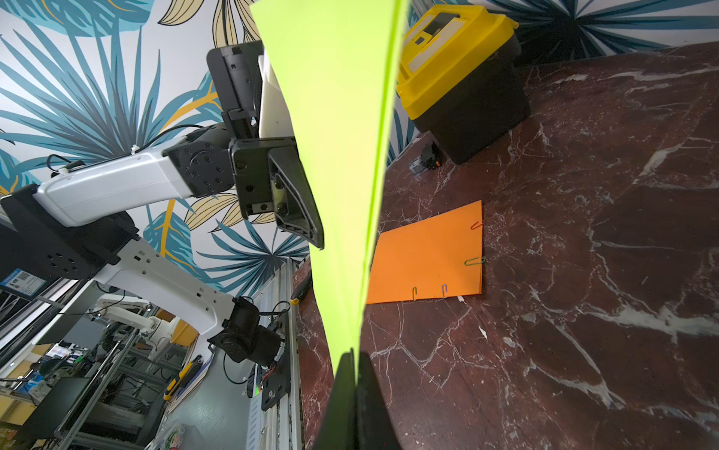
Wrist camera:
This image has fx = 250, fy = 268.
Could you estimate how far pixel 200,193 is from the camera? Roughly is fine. The distance between the lens and pixel 200,193 is 292 mm.
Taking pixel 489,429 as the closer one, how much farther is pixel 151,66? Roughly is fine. Relative to pixel 489,429, pixel 151,66 is further back by 319 mm.
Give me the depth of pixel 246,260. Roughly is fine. The image puts pixel 246,260 at a depth of 797 mm.
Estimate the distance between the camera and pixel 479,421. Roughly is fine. The distance between the lens and pixel 479,421 is 247 mm.
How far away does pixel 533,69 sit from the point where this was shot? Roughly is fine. The estimated depth of pixel 533,69 from the camera is 495 mm.
